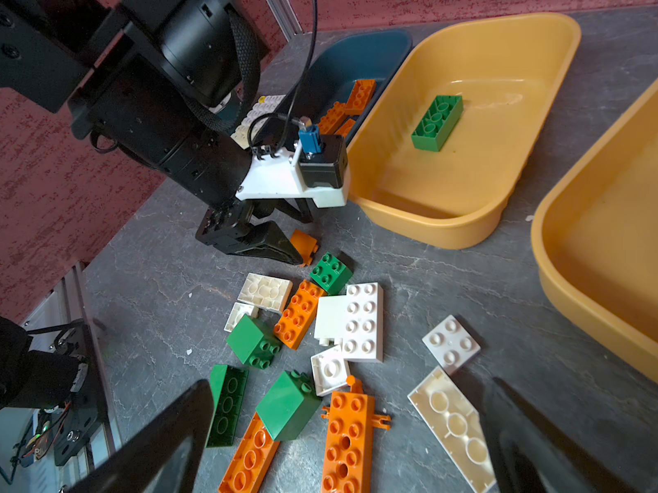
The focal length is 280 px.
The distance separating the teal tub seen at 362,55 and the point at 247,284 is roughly 361mm.
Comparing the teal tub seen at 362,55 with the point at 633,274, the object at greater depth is the teal tub seen at 362,55.
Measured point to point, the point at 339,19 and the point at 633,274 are 691mm apart.
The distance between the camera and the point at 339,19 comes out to 621mm.
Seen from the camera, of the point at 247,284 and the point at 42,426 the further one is the point at 42,426.
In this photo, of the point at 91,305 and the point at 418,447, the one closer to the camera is the point at 418,447.
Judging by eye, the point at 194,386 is 90mm from the camera.
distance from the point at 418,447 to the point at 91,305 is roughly 586mm
